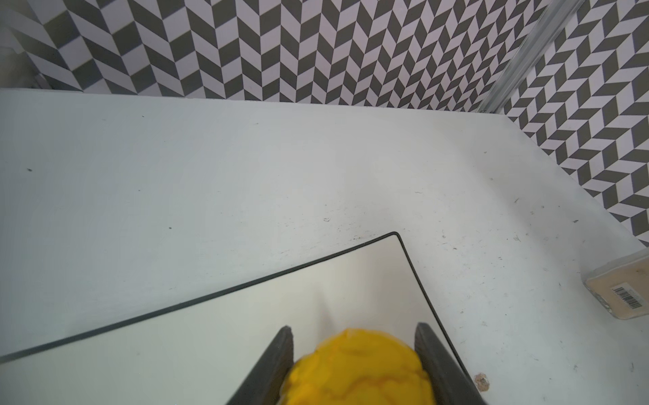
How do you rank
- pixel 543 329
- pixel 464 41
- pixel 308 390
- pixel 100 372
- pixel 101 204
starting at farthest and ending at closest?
pixel 464 41, pixel 543 329, pixel 101 204, pixel 100 372, pixel 308 390

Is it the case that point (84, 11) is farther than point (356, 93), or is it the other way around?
point (356, 93)

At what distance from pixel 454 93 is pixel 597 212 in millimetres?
315

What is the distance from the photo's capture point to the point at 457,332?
0.181m

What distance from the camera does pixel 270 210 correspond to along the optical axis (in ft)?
0.664

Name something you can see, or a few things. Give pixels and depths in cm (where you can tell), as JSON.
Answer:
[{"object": "plate", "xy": [246, 316], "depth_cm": 14.7}, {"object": "glossy yellow fruit", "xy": [358, 372]}]

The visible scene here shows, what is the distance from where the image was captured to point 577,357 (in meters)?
0.196

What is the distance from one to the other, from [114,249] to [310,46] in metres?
0.314

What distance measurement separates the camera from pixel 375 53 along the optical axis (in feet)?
1.186

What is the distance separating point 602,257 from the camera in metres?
0.291

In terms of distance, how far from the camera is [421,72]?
0.418m

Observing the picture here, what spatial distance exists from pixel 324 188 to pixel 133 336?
170mm

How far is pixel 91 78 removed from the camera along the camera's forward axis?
0.258 m

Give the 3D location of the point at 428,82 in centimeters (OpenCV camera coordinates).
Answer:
(16.4, -23.4, 44.1)

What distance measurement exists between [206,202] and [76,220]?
78 mm

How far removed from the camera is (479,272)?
22.2 cm

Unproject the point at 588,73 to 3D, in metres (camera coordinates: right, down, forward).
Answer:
(0.394, -0.210, 0.365)

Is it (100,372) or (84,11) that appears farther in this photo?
(84,11)
